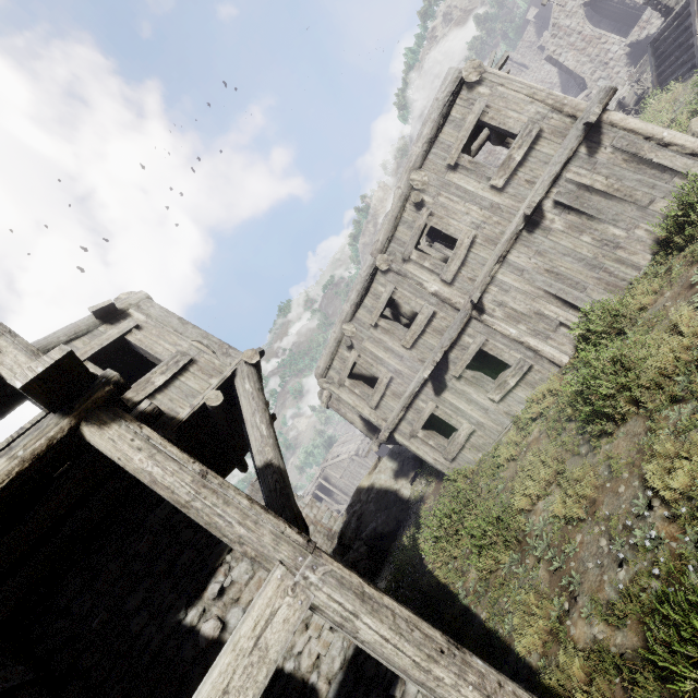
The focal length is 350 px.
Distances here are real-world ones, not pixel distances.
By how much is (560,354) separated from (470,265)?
3028 mm

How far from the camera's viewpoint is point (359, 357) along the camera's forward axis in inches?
421

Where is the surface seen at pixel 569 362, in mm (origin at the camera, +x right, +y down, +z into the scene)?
(5186, 320, 8195)

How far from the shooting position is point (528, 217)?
7.76 m

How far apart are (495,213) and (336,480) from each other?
47592mm

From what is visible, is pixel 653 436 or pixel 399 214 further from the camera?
pixel 399 214

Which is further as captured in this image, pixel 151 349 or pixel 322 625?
pixel 151 349

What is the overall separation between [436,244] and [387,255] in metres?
6.85

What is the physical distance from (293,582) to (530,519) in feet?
15.5

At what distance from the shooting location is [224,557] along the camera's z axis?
489cm

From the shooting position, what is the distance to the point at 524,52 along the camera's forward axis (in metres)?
48.9

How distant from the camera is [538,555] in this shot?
5.34 meters

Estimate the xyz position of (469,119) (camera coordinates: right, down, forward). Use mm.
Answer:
(2626, -5003, 7605)

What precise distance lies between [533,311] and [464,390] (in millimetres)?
2759

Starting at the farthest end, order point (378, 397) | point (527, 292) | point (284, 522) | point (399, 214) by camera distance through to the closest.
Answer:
point (378, 397), point (399, 214), point (527, 292), point (284, 522)

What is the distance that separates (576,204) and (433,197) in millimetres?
3026

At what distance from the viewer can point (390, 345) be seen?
33.4ft

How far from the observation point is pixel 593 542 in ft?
14.7

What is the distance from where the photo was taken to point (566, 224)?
7590 mm

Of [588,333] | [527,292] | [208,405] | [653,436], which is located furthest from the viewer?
[527,292]

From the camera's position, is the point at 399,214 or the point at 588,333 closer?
the point at 588,333

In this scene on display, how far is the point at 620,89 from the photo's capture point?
23.2m

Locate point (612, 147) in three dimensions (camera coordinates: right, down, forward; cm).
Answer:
(522, -399, 692)
